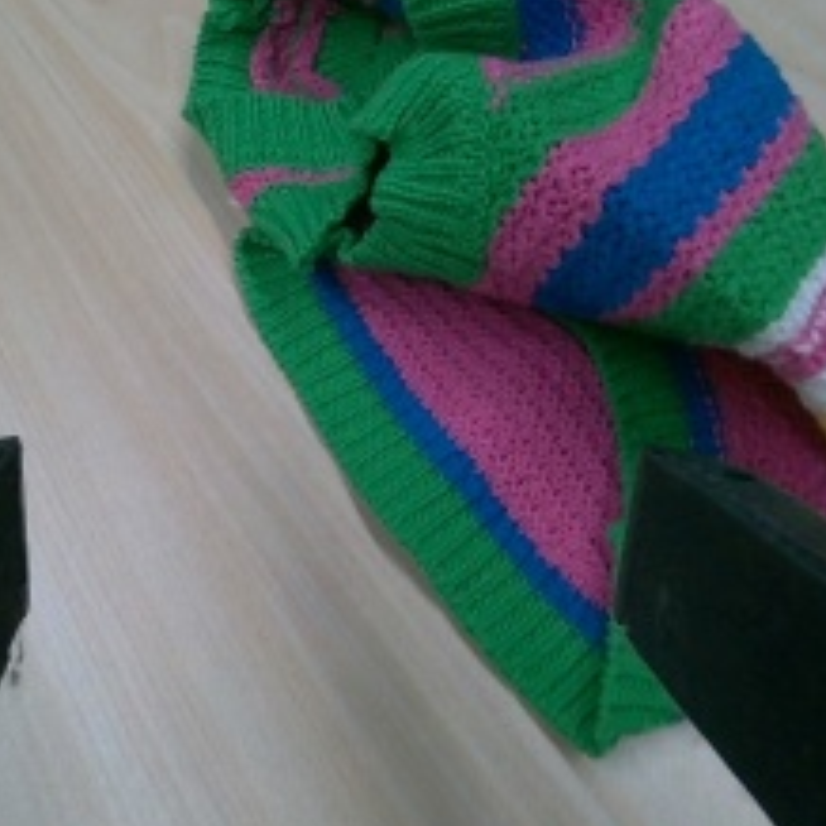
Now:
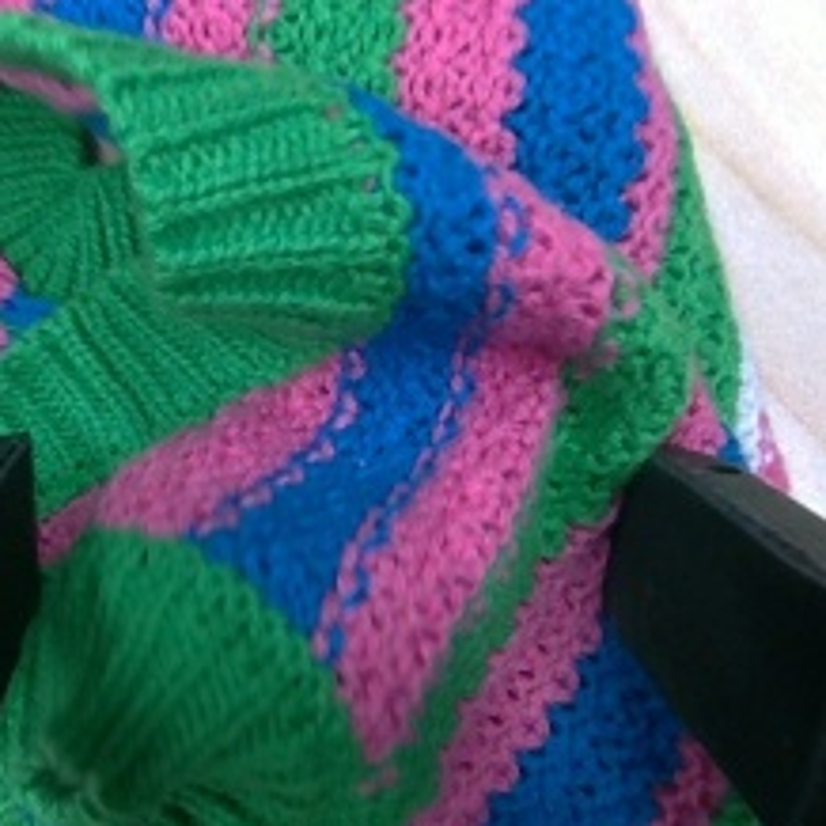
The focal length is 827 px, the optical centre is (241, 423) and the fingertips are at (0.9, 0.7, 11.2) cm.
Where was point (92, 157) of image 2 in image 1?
[380, 39]
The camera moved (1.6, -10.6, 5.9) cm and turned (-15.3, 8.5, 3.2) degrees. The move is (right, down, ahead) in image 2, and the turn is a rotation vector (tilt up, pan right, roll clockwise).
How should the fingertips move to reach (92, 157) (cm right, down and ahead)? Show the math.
Match in image 1: (380, 39)
Lens distortion: small
Corrected for the turn = (380, 39) rotated by (15.3, -8.5, -3.2) degrees = (237, -273)
Parallax in y = -273 − 157 = -430 px
Pixels from centre = -273 − 423 = -696 px
Depth = (focal length × move down − pixels from centre × move ahead) / parallax = (827 × (-10.6) − (-696) × 5.9) / (-430) = (-8766.2 − (-4106.4)) / (-430) = -4659.8 / (-430) = 10.8 cm
Right of the camera = (x − centre x) × depth / focal length = (92 − 241) × 10.8 / 827 = -1.9 cm
Down from the camera = (y − centre y) × depth / focal length = (157 − 423) × 10.8 / 827 = -3.5 cm
From the fingertips = (right, down, depth) − fingertips = (-1.9, -3.5, 10.8) − (0.9, 0.7, 11.2) = (-2.8, -4.2, -0.4) cm
Between the fingers? no
